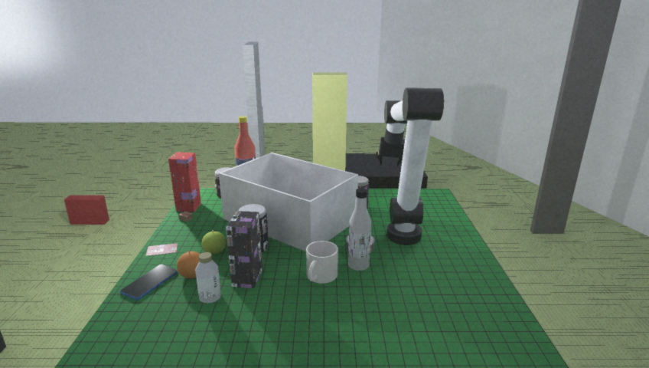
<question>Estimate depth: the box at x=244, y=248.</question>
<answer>approximately 1.09 m</answer>
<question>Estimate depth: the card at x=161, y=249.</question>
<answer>approximately 1.31 m</answer>
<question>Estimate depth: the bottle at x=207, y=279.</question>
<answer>approximately 1.05 m</answer>
